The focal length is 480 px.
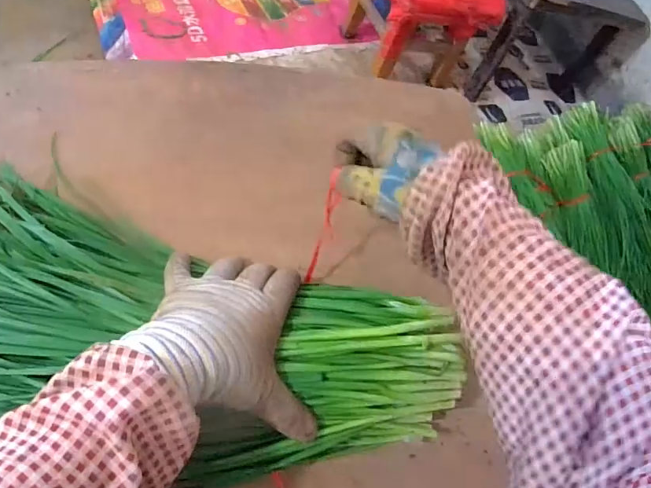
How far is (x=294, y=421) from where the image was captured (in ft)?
1.043

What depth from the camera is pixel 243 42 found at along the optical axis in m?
1.067

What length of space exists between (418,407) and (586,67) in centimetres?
143.5

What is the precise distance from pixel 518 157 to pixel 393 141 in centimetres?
71.7

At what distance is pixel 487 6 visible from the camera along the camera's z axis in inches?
35.56

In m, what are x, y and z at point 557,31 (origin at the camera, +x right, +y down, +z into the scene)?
(0.817, -0.682, 1.358)

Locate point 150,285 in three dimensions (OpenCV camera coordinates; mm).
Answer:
(-138, 32, 362)

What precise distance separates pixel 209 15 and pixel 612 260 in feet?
3.642

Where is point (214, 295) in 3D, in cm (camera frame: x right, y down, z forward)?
(-7.7, 3.6, 32.6)

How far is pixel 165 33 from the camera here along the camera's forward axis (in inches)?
40.52

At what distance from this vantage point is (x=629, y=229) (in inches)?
38.63

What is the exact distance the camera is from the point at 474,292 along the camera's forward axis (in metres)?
0.296

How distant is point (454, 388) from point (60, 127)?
449 mm

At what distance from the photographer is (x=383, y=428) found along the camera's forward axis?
0.363 metres

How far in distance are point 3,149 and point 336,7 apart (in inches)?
41.24

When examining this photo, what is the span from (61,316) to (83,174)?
164 mm

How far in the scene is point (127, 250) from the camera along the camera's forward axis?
15.39 inches

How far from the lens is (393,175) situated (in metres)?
0.338
